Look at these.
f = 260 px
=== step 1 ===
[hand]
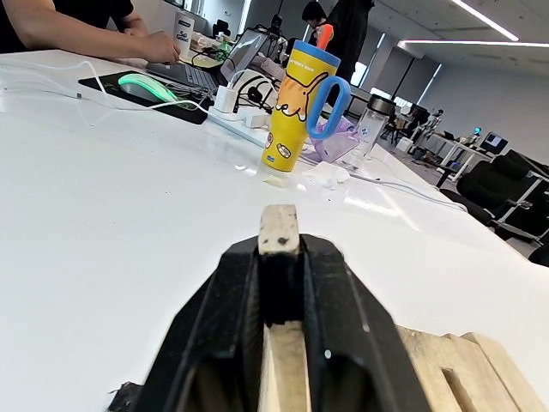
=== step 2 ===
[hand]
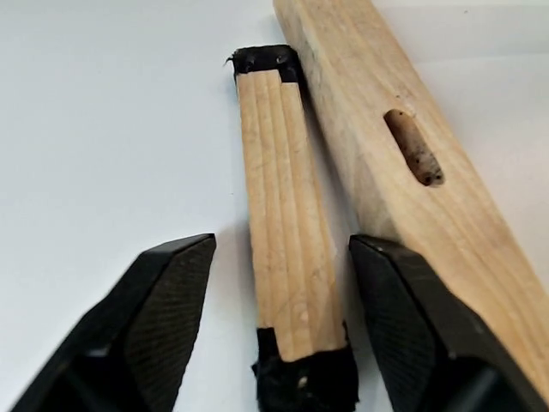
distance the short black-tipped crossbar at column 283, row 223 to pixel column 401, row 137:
5.7 centimetres
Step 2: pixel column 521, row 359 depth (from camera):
6.8 centimetres
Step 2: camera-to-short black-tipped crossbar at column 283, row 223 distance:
9.3 centimetres
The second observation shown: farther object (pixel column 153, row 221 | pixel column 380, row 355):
Pixel column 153, row 221
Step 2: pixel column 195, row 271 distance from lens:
8.0 centimetres
